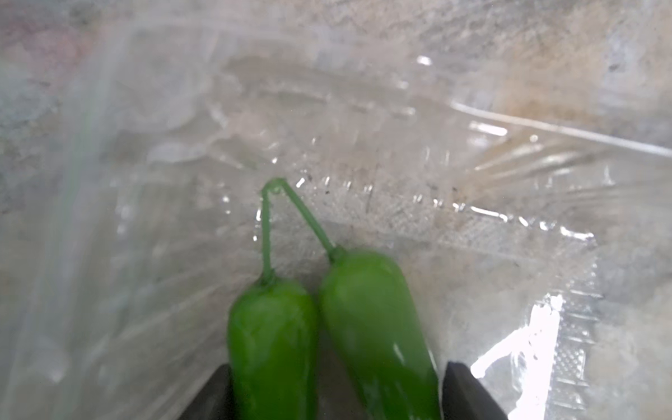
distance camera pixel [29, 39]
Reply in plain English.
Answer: Depth: 10.1 cm.
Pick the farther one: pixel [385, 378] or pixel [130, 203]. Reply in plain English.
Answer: Pixel [130, 203], it's more distant.
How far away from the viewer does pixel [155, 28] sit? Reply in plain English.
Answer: The depth is 10.1 cm.
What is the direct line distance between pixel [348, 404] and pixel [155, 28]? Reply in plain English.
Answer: Just about 10.9 cm.
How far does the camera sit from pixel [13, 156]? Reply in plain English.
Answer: 10.3 cm or so.
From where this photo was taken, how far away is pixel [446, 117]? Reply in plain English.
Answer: 10.2 cm from the camera.
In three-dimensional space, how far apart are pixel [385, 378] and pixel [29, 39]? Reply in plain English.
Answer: approx 12.3 cm
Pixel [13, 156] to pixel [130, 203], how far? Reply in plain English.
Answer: I get 3.4 cm.
